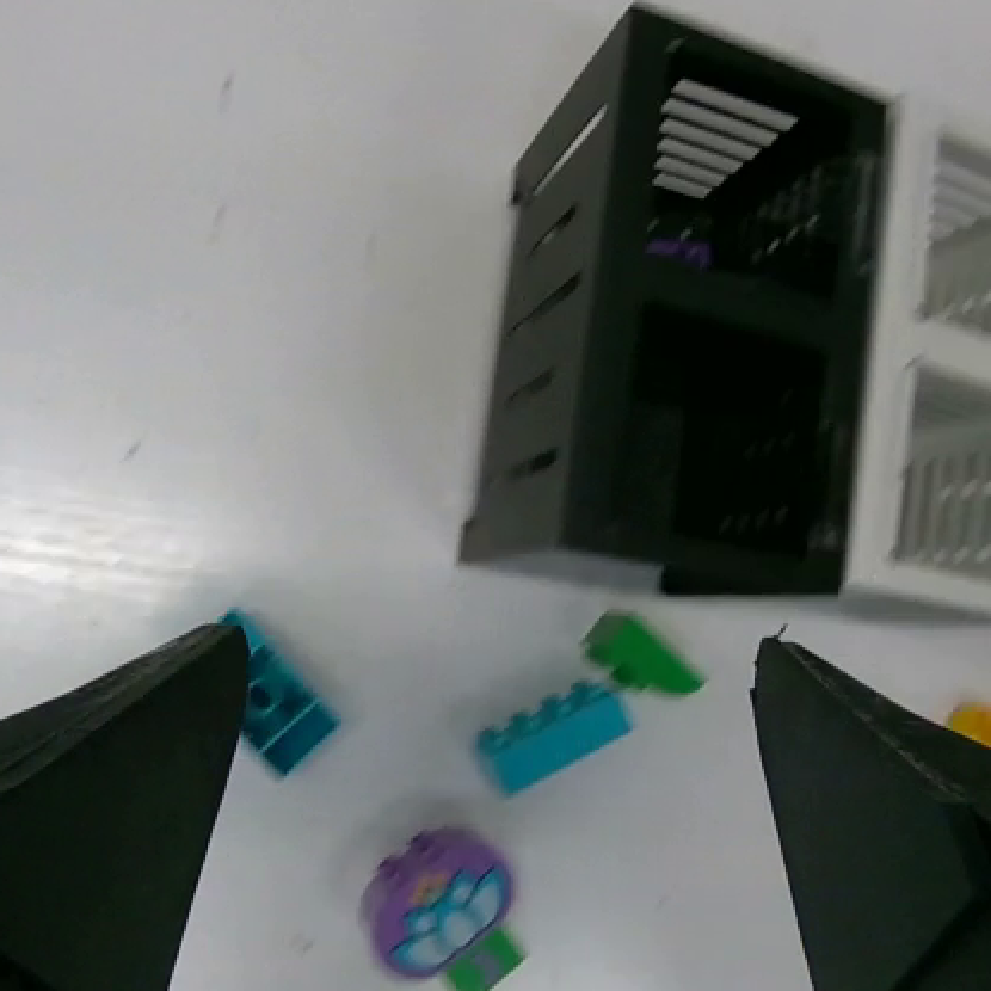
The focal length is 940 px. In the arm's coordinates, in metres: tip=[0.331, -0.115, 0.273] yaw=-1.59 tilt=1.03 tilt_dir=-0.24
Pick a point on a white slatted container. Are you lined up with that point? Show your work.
White slatted container: at (975, 402)
Going straight down, the gripper lands at: (306, 647)
Error right in the image ≈ 0.244 m
Error up in the image ≈ 0.100 m
Image right, in the arm's axes = (cos(yaw), sin(yaw)) = (cos(-1.59), sin(-1.59)) = (-0.019, -1.000)
Image up, in the arm's axes = (-sin(yaw), cos(yaw)) = (1.000, -0.019)
Move = error right × image right + error up × image up = 0.244 × (-0.019, -1.000) + 0.100 × (1.000, -0.019) = (0.095, -0.246) m
New position = tip + move = (0.331, -0.115) + (0.095, -0.246) = (0.426, -0.361) m
Length of the move = √(0.095² + (-0.246)²) = 0.264 m
Lined up (within 0.02 m)? 0.264 ≥ 0.02, so no
